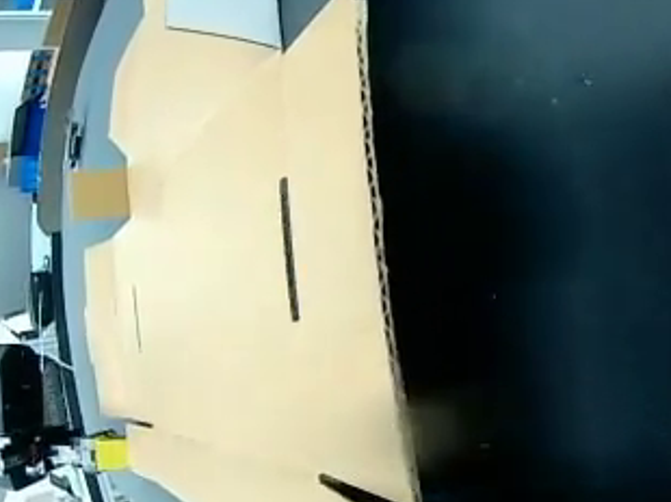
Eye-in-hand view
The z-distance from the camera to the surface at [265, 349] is 14 centimeters.
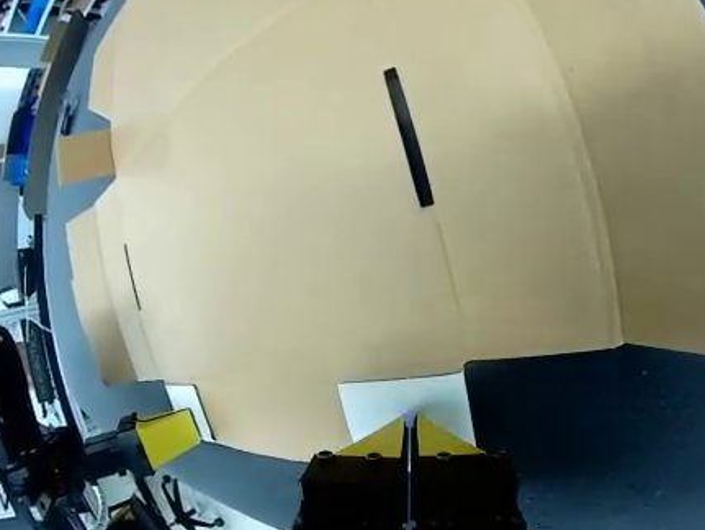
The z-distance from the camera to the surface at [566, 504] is 7 centimeters.
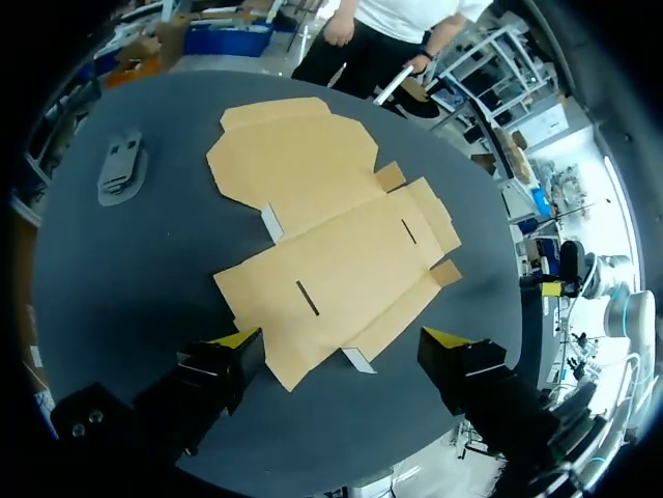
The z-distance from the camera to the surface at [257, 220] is 23 centimeters.
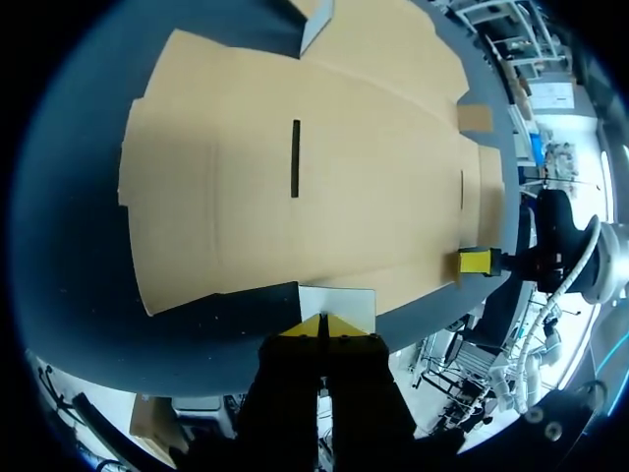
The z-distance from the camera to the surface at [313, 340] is 8 centimeters.
